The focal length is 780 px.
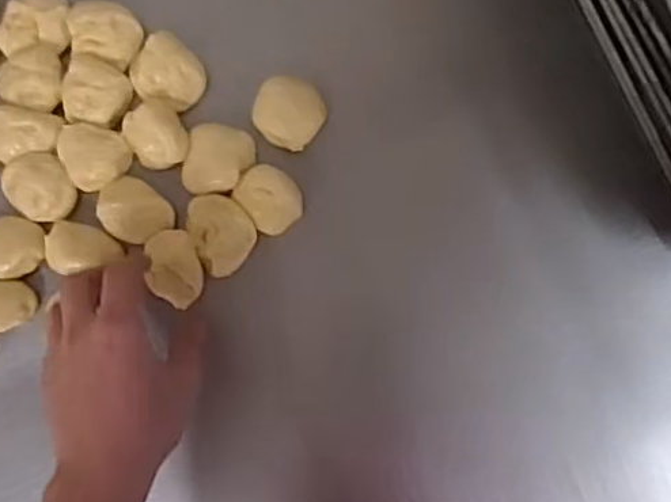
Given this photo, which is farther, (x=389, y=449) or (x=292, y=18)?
(x=292, y=18)

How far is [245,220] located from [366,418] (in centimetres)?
17.2

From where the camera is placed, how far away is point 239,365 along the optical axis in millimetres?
572

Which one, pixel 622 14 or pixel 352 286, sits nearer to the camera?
pixel 622 14

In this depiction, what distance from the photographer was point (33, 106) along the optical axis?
57.2 centimetres

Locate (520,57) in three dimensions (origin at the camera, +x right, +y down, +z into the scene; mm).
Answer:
(139, -146, 611)

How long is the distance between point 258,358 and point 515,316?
0.189m

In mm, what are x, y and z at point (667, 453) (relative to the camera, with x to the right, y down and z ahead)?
(229, 141, 548)

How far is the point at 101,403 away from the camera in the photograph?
0.434 meters

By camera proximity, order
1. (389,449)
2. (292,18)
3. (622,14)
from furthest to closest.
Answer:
(292,18)
(389,449)
(622,14)

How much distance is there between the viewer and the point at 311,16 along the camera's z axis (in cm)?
63.2

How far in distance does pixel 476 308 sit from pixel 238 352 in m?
0.177

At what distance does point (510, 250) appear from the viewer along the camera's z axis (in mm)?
567

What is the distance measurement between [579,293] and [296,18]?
305 millimetres

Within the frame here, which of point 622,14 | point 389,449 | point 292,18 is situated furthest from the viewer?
point 292,18

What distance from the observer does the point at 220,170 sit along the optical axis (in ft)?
1.828

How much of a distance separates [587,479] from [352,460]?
0.165 metres

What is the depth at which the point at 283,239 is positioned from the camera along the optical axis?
22.55 inches

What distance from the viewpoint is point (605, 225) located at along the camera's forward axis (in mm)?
562

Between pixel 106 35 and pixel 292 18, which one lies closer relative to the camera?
pixel 106 35

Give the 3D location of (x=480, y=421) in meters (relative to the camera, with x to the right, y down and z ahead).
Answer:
(0.103, 0.123, 0.562)

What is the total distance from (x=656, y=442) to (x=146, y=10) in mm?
506

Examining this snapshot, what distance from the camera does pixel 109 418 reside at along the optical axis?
431mm
